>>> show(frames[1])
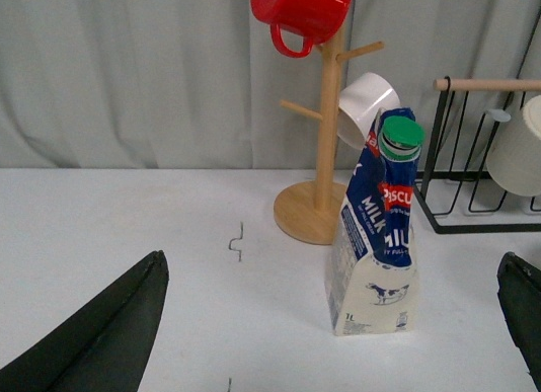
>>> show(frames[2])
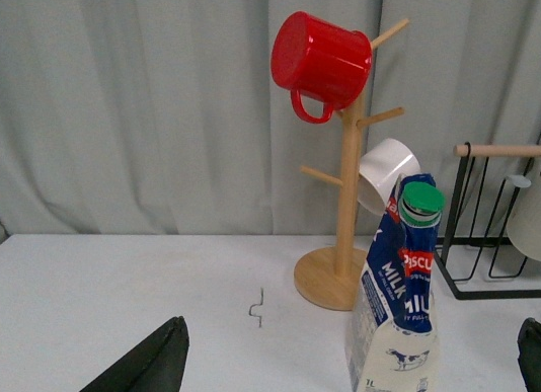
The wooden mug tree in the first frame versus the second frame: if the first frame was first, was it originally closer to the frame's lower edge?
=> no
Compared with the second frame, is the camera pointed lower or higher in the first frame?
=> lower
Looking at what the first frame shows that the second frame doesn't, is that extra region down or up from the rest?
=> down
